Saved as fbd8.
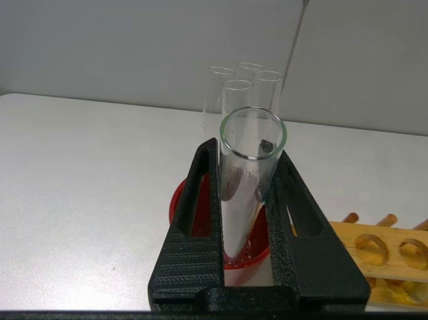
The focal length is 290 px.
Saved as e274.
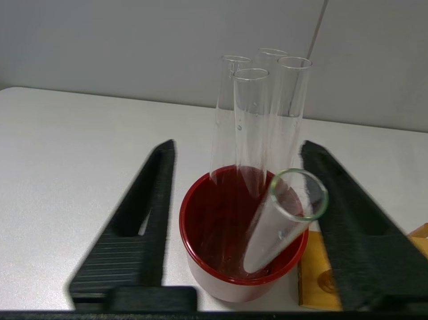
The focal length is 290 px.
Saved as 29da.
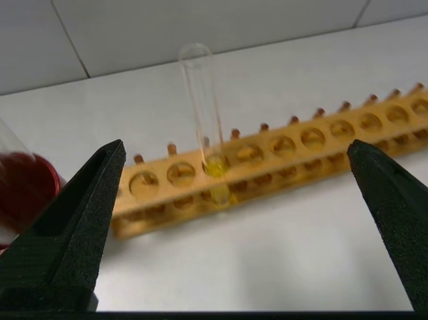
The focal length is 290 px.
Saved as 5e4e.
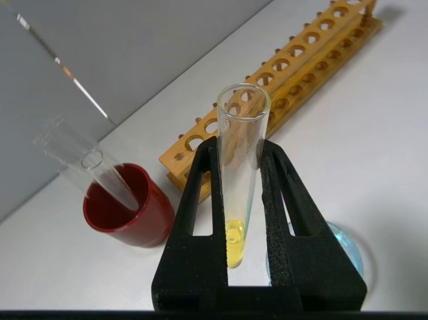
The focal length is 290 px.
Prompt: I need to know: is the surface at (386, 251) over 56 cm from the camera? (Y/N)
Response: N

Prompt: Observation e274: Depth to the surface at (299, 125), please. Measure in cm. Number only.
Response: 35

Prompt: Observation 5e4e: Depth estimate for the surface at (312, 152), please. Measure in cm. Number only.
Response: 38

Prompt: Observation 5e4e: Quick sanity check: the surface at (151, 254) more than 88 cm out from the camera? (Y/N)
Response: N

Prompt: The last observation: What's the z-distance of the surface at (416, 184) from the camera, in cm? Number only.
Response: 33

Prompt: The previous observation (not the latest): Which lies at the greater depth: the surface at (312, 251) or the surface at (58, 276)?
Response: surface at (312, 251)

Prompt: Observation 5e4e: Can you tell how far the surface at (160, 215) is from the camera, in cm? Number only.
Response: 34

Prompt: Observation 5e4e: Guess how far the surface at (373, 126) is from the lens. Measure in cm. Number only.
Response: 38

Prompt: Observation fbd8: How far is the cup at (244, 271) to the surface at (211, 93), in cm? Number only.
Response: 24

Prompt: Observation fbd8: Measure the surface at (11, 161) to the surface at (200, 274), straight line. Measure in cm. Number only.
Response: 36

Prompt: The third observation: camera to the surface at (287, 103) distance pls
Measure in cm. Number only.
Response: 37

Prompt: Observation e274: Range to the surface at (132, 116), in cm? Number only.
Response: 36

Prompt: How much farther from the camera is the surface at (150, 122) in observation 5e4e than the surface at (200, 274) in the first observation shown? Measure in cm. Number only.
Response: 41

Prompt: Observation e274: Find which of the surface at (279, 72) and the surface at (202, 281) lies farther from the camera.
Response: surface at (279, 72)

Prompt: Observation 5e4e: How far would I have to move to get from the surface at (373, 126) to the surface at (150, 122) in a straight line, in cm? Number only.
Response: 33

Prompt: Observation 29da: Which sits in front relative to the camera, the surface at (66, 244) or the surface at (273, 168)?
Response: surface at (66, 244)

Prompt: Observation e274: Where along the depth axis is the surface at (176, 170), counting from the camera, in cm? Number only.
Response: 31

